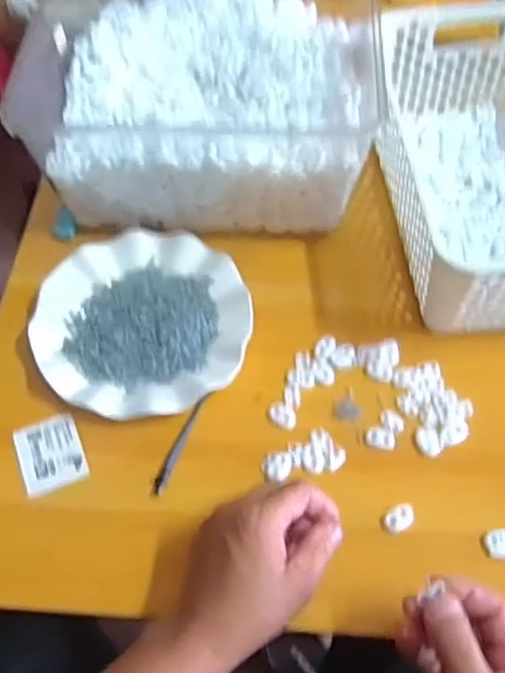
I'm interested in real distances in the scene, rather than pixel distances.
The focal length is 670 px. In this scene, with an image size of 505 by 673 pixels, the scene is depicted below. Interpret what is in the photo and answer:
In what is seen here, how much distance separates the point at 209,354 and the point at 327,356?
0.327 ft

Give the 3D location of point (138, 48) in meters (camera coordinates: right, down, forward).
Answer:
(-0.112, -0.279, 0.672)

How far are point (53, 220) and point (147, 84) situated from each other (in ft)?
0.515

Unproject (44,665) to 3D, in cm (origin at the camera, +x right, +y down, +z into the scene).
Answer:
(-17.2, 27.4, 52.9)

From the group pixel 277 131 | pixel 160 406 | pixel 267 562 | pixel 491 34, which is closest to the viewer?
pixel 267 562

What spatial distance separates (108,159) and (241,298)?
15.8 centimetres

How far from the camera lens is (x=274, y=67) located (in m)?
0.649

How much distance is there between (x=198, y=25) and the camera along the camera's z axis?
0.694 m

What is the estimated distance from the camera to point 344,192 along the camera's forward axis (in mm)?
584

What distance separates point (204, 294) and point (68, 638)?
1.053ft

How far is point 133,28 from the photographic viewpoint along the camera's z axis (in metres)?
0.684

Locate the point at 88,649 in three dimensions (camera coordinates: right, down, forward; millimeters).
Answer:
(-145, 278, 566)

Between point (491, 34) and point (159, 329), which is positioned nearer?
point (159, 329)

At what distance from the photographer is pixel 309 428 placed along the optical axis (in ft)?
1.741

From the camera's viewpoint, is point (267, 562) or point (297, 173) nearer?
point (267, 562)

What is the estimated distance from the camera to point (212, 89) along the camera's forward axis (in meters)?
0.668

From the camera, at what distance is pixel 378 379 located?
1.820 feet

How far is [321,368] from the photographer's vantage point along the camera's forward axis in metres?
0.560

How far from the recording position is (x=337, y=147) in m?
0.566

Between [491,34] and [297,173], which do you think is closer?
[297,173]

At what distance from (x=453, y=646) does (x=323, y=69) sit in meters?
0.503

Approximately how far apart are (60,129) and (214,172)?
0.535ft

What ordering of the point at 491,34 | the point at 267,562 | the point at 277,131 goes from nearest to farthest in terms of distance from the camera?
1. the point at 267,562
2. the point at 277,131
3. the point at 491,34
